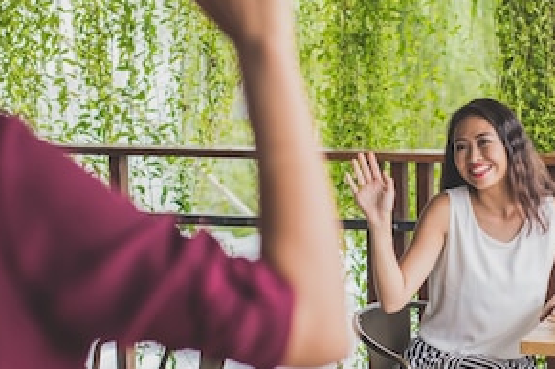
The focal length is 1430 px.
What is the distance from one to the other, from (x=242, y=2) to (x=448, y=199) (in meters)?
3.08

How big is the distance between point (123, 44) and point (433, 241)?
8.01 ft

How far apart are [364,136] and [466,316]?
1.70 m

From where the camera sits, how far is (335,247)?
3.21 ft

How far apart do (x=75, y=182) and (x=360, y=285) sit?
4.62m

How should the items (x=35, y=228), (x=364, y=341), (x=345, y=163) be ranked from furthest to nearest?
(x=345, y=163), (x=364, y=341), (x=35, y=228)

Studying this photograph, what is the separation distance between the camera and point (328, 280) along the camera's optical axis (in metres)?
0.96

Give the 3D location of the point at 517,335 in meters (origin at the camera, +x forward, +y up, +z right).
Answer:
(3.86, -0.41, 0.65)

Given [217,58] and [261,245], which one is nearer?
[261,245]

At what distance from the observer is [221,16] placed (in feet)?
3.20

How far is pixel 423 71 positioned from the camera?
551cm

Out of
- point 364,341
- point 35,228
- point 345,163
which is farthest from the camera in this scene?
point 345,163

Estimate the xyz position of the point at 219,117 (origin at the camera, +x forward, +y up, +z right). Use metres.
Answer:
(6.01, 0.28, -0.24)

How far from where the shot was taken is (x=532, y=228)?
395 cm

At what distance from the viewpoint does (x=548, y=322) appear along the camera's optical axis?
11.3 ft

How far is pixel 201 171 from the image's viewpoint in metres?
6.03

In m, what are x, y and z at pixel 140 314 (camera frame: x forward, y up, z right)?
(0.91, -0.08, -0.09)

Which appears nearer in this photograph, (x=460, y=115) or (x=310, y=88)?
(x=460, y=115)

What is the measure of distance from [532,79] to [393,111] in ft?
2.07

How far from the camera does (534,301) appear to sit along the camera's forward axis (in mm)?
3900

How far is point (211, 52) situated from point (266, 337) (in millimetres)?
5067

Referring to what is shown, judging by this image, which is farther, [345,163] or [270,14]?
[345,163]

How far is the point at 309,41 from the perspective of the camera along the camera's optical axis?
563 centimetres
